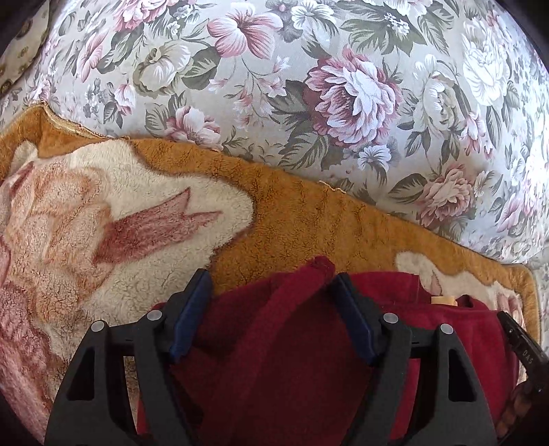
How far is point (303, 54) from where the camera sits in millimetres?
128

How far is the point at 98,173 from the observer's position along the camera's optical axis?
0.13 m

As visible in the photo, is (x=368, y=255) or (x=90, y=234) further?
(x=368, y=255)

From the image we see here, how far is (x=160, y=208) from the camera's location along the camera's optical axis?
135mm

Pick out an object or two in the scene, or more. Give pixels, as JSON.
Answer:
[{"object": "dark red fleece garment", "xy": [275, 360]}]

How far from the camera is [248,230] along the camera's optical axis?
0.14 m

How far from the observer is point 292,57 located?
0.13 m

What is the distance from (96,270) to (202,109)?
15.4 cm

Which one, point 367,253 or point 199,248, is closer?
point 199,248

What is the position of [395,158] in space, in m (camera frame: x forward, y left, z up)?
(0.164, -0.114, 0.061)

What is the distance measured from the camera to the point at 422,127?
0.14 meters

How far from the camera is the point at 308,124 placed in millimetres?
161

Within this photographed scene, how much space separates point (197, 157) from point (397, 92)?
0.606ft

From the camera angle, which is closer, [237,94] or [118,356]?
[118,356]

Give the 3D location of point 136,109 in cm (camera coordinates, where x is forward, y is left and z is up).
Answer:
(16.3, 14.2, 12.0)

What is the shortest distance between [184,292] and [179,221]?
0.199 ft

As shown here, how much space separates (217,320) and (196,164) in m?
0.13

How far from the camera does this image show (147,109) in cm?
16.3
